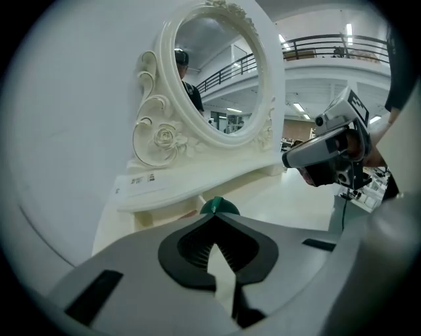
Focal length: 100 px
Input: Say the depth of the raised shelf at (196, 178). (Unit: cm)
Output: 24.3 centimeters from the camera.
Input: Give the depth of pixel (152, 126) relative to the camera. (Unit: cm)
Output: I'd estimate 22.2 centimeters.
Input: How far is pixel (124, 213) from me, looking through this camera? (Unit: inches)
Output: Approximately 5.4 inches.
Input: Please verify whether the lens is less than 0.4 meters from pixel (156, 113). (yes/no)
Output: yes
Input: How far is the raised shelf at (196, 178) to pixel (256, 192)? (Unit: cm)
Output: 23.1 centimeters
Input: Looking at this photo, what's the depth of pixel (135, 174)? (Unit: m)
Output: 0.226 meters.
